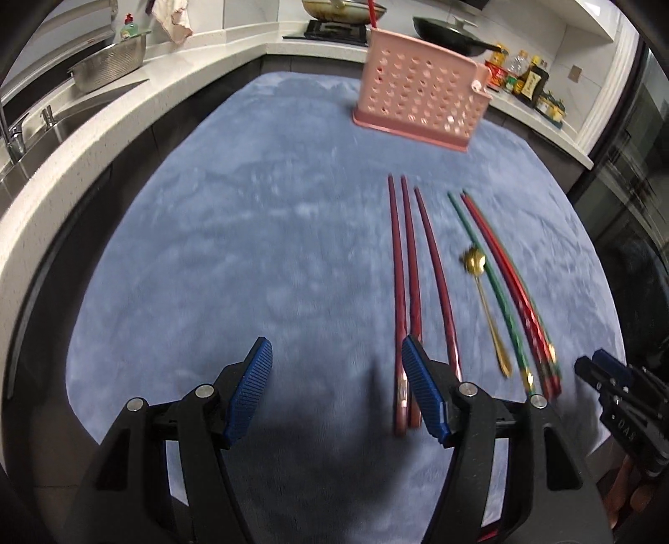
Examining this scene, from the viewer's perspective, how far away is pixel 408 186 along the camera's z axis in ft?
0.85

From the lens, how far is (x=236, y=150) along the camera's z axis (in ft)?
0.85

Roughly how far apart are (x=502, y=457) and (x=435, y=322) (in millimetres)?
127

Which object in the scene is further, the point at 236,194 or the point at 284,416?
the point at 236,194

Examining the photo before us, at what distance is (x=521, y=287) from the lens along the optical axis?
0.20 metres

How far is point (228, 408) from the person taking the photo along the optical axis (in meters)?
0.07

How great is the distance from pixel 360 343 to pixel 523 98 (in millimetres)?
1310

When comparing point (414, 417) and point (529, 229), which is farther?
point (529, 229)

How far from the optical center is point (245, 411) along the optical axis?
7.8 cm

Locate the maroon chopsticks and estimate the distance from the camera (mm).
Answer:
(414,284), 193 mm

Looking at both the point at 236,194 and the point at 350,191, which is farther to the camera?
the point at 350,191

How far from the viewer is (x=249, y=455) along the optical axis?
0.385 feet

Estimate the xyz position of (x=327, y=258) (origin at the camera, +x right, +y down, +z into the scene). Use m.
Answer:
(-0.006, -0.010, 0.195)

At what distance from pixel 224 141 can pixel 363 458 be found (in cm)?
34.4

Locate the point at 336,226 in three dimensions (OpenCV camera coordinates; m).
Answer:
(0.002, -0.038, 0.214)

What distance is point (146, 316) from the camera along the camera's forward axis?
150 millimetres

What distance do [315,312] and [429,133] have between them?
307mm

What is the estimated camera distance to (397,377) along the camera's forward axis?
0.510 feet
